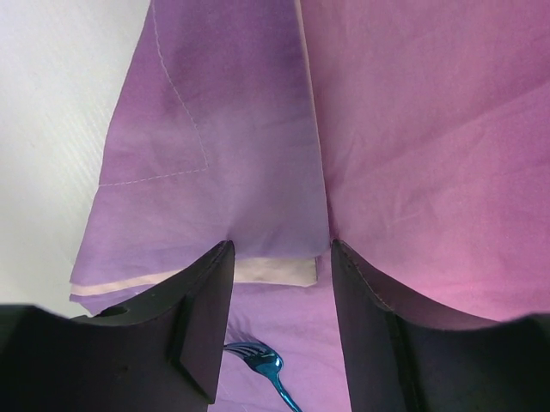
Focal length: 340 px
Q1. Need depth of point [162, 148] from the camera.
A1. Point [162, 148] sits about 13.5 cm away.

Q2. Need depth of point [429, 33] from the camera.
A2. Point [429, 33] sits about 10.1 cm away.

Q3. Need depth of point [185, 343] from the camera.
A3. Point [185, 343] sits about 7.8 cm away.

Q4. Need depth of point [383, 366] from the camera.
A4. Point [383, 366] sits about 7.2 cm away.

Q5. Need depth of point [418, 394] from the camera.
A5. Point [418, 394] sits about 6.0 cm away.

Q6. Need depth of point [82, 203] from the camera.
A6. Point [82, 203] sits about 16.5 cm away.

